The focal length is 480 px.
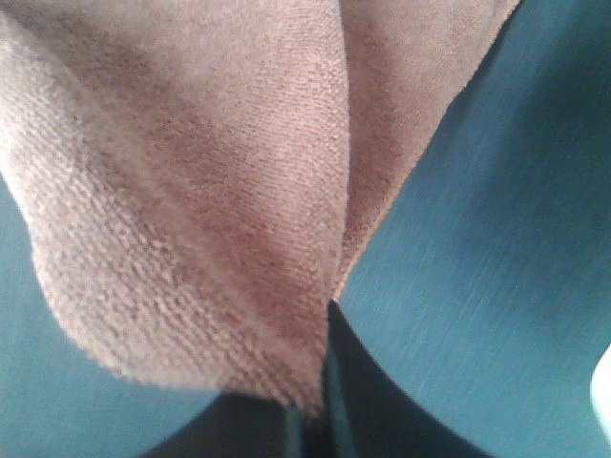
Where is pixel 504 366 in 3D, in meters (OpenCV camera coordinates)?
(0.112, 0.087, 0.273)

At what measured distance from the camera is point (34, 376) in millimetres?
331

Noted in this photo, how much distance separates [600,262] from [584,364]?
0.058m

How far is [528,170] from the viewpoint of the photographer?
0.814 ft

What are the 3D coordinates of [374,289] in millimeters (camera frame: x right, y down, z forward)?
(40, 45, 276)

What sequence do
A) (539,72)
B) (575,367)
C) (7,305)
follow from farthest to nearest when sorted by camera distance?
(7,305) → (575,367) → (539,72)

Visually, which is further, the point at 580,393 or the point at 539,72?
the point at 580,393

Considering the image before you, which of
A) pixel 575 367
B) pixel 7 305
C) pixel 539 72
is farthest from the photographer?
pixel 7 305

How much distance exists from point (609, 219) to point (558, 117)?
0.193 ft

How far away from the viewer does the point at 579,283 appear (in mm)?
256

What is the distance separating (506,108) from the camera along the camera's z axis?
0.799 feet

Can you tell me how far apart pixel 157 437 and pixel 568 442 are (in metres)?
0.256

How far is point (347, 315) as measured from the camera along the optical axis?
28.2 cm

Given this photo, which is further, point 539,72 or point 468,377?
point 468,377

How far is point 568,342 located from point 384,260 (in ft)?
0.355

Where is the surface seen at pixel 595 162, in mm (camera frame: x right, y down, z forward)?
(145, -25, 242)

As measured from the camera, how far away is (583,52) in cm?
23.3

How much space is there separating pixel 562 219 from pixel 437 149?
2.91 inches

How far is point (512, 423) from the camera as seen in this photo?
0.279m

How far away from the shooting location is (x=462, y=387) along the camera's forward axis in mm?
280

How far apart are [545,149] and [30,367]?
35.0 cm

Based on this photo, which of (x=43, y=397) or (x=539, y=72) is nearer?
(x=539, y=72)

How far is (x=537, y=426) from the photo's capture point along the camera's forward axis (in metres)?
0.277
